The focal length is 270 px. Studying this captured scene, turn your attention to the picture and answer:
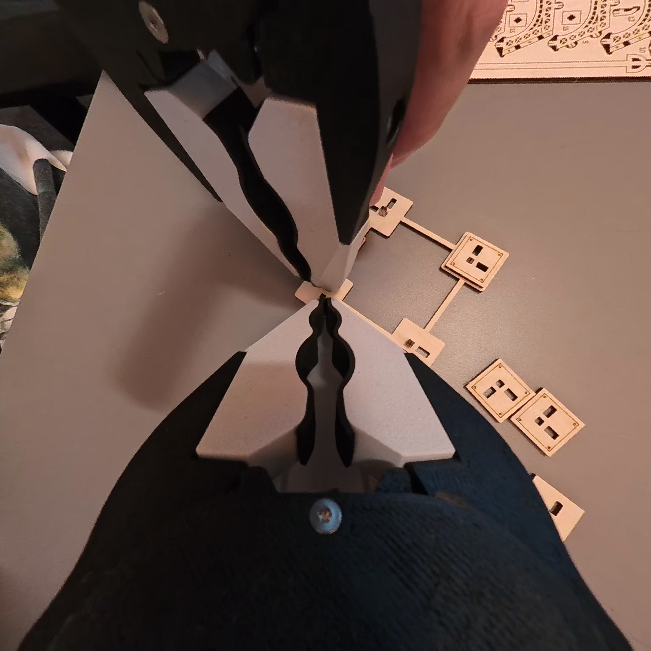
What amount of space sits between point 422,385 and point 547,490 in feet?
0.331

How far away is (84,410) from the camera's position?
0.171 meters

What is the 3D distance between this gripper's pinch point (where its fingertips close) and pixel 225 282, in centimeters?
6.7

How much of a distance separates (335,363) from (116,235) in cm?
18.7

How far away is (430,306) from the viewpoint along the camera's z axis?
15.0 cm

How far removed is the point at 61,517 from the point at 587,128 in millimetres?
376

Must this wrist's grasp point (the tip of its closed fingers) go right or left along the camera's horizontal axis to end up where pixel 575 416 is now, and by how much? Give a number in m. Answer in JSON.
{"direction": "right", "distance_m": 0.116}

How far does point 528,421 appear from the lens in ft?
0.427

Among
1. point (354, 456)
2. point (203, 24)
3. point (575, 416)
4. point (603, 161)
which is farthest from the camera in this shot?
point (603, 161)

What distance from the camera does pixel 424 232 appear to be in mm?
155

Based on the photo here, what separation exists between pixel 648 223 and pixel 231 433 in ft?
0.707

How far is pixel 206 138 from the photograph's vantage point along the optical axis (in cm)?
8.1

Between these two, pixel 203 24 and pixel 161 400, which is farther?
pixel 161 400

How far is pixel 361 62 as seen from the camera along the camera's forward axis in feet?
0.143

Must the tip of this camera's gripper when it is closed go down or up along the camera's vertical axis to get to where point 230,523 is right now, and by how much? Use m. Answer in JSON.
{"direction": "down", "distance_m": 0.049}

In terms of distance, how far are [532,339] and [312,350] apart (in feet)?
0.376

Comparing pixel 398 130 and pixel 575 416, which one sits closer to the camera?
pixel 398 130

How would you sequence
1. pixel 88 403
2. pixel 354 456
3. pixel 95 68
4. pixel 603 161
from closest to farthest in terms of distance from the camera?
1. pixel 354 456
2. pixel 603 161
3. pixel 88 403
4. pixel 95 68

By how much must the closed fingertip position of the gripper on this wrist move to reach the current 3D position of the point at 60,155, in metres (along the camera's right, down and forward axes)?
(-0.266, -0.156, 0.121)

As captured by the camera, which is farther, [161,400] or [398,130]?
[161,400]

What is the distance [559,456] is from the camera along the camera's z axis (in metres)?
0.128

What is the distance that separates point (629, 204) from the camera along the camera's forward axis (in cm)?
14.2

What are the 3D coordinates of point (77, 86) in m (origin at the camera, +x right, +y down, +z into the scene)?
(-0.258, -0.248, 0.284)

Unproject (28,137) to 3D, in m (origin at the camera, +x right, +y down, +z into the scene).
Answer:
(-0.291, -0.184, 0.268)

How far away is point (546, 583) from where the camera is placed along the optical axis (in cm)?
4.3

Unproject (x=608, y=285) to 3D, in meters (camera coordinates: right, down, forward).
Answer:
(0.142, -0.020, 0.137)

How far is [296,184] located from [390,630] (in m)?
0.093
